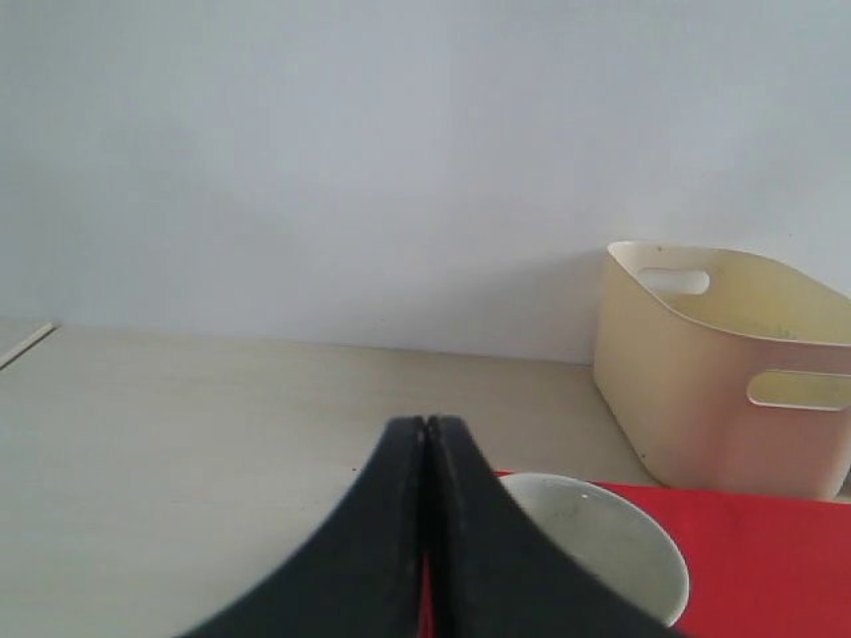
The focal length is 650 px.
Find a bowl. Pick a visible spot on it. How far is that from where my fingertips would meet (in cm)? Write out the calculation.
Where the fingertips would meet: at (432, 463), depth ≈ 12.0 cm
Bowl: at (599, 553), depth ≈ 37.4 cm
Forward = object depth - fingertip depth = 37.4 - 12.0 = 25.4 cm
Right of the fingertips ≈ 9.8 cm
Down from the fingertips ≈ 11.8 cm
Total distance = sqrt(forward^2 + right^2 + down^2) = sqrt(25.4^2 + 9.8^2 + 11.8^2) = 29.7 cm
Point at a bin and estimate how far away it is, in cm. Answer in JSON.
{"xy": [725, 366], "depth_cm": 46.5}
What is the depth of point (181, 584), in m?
0.393
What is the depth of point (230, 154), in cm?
64.1
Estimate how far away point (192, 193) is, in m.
0.656
